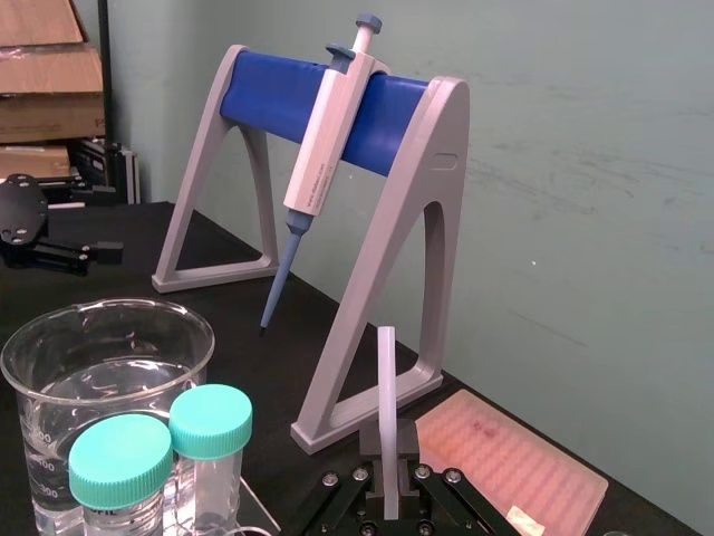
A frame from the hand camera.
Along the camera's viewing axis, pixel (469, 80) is 672 mm out.
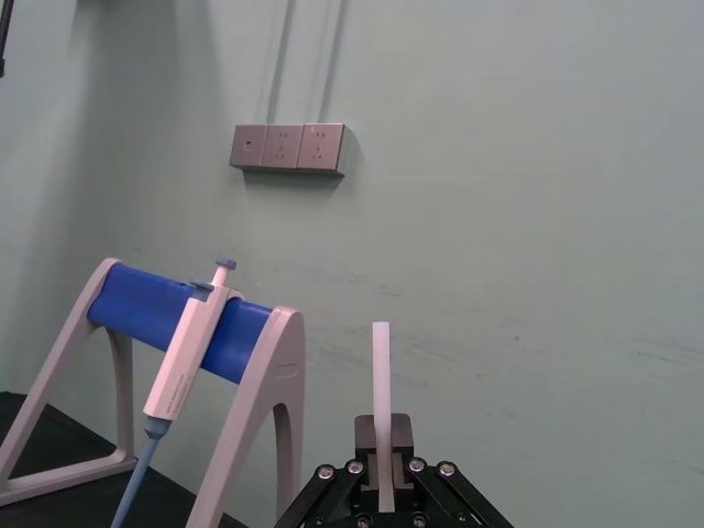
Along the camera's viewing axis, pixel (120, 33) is 1199 mm out.
